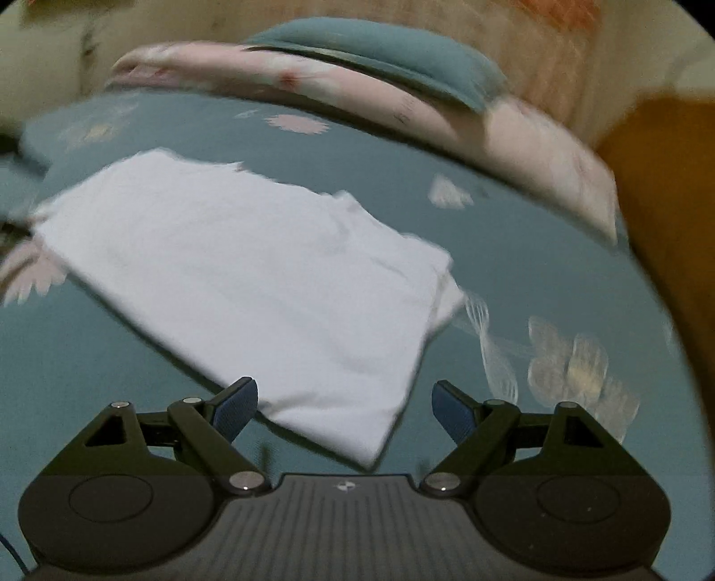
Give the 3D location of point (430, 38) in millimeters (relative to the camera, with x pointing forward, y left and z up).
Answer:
(612, -211, 670)

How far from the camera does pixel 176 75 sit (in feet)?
2.780

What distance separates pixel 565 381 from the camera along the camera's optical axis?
0.258 m

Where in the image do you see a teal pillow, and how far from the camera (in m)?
[384,58], 0.639 m

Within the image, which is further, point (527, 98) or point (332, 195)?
point (527, 98)

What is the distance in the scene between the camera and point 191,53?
797 mm

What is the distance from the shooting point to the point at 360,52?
655 millimetres

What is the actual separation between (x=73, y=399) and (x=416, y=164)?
63.5 centimetres

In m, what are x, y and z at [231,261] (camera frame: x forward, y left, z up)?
(0.275, 0.099, 0.039)

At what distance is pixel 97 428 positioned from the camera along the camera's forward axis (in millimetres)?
63

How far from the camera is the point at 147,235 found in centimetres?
28.5

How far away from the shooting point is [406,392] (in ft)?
0.709

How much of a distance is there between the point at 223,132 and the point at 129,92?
0.814m

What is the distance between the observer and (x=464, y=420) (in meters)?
0.104

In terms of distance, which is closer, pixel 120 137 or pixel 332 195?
pixel 332 195

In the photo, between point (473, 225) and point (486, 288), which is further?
point (473, 225)

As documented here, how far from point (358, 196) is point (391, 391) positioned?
0.296 metres

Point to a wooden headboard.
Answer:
(670,188)

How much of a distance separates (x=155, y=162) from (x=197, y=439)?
48.6cm

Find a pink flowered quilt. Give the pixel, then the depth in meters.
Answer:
[527,152], 0.626 meters
